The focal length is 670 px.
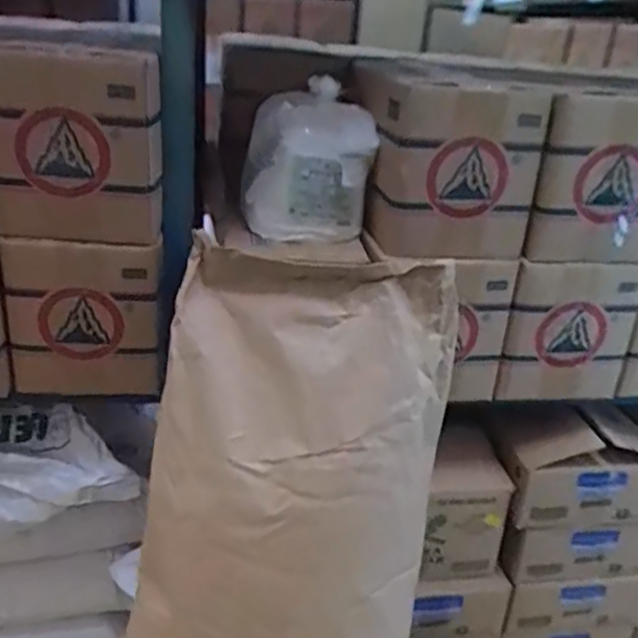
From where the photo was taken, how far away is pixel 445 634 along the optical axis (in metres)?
1.306

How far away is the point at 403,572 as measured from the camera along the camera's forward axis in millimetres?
925

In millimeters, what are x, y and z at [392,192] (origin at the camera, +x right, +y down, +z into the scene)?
(112, -193, 1020)

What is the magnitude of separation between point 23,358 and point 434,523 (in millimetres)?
759

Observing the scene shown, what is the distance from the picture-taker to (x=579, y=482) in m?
1.211

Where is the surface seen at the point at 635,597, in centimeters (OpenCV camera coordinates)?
(63.9, 56.1, 134.9)

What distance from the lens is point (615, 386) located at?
1193mm

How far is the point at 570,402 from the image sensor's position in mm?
1191

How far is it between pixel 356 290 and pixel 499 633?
2.693 ft

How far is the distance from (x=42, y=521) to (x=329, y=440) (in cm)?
62.9

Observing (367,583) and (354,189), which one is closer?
(367,583)

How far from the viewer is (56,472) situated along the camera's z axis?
1.171 m

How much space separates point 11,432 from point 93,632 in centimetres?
47.9

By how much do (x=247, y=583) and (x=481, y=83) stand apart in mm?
765

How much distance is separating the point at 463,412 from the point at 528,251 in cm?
29.6

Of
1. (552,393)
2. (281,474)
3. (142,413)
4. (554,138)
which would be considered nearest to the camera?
(281,474)

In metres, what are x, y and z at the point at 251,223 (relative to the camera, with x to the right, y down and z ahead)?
(-0.120, -0.170, 1.192)

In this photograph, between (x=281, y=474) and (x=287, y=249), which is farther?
(x=287, y=249)

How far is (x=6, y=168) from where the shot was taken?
0.971m

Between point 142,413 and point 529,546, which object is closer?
point 529,546

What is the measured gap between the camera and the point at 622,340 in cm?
115.4

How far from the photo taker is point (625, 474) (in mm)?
1214

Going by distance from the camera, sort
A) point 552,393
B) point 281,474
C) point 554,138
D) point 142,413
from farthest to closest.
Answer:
point 142,413
point 552,393
point 554,138
point 281,474
